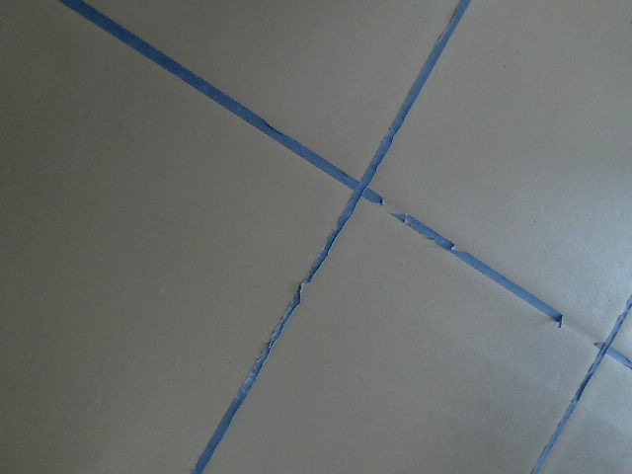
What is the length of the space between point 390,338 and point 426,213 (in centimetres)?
13.4

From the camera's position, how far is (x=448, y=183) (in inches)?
18.52

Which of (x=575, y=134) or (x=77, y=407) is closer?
(x=77, y=407)

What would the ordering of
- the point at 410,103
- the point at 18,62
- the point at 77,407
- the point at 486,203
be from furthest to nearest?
the point at 486,203, the point at 410,103, the point at 77,407, the point at 18,62

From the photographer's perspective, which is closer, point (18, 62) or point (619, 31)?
point (18, 62)

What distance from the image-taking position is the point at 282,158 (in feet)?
1.36

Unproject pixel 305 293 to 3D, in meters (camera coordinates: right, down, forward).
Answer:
(-0.010, 0.052, 0.441)

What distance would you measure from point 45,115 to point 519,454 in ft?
2.02

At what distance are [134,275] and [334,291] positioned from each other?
0.18 m

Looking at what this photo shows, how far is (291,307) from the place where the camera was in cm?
43.9

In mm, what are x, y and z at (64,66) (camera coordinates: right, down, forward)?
(-193, -133, 352)

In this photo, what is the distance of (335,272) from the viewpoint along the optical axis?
1.467 ft

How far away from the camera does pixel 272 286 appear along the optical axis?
1.411 ft

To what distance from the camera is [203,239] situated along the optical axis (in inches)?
15.92

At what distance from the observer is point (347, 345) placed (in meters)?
0.46

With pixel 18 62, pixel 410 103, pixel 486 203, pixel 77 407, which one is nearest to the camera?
pixel 18 62

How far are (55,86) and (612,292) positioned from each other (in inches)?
24.88

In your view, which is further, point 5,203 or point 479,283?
point 479,283

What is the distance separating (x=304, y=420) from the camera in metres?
0.46

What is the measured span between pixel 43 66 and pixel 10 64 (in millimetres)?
23

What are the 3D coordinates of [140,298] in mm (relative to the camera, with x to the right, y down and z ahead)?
(-151, 51, 396)

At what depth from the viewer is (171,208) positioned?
0.39 metres

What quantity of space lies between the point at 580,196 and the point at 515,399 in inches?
9.80
